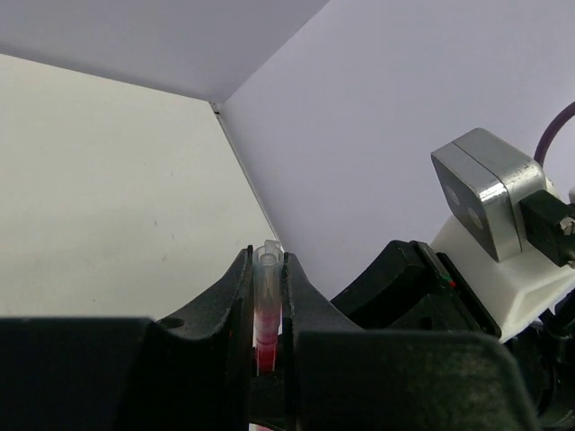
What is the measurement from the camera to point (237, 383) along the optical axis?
0.289 feet

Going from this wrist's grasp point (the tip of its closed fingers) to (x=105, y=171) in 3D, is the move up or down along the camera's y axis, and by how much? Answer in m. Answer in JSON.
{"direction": "up", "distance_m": 0.091}

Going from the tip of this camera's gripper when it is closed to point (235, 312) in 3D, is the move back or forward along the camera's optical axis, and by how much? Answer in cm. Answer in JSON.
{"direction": "back", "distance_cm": 6.5}

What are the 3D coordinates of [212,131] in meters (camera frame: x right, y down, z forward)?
(-0.173, -0.202, 0.824)

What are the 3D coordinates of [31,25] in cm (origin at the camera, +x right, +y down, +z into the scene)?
(-36.9, -27.9, 50.5)

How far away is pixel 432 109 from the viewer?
669mm

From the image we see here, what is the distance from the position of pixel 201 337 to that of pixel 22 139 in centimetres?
55.3

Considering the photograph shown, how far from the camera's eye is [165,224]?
0.594 metres

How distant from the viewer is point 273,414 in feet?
0.555

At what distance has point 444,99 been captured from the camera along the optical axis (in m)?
0.658

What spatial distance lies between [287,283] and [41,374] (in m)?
0.079

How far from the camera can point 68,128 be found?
53.5 centimetres

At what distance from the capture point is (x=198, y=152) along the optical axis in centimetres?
74.9

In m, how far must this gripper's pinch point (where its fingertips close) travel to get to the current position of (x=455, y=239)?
0.088

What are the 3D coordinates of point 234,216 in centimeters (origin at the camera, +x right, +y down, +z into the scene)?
(-10.8, -0.2, 74.0)

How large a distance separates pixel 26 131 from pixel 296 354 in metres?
0.585

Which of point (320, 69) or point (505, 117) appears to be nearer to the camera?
point (505, 117)

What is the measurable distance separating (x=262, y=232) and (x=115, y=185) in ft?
1.094

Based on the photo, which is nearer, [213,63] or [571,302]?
[571,302]

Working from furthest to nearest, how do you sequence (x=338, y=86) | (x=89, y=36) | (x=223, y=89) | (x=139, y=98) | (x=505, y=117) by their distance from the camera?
(x=223, y=89), (x=338, y=86), (x=139, y=98), (x=505, y=117), (x=89, y=36)

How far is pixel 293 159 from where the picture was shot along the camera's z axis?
0.835 meters

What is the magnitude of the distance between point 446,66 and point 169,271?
614 millimetres

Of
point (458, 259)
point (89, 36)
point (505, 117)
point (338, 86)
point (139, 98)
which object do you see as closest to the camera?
point (458, 259)

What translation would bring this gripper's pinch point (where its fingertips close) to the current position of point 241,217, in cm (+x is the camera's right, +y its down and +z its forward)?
(-9.0, -1.8, 60.7)

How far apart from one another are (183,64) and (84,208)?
1.278ft

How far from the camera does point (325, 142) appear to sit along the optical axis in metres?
0.789
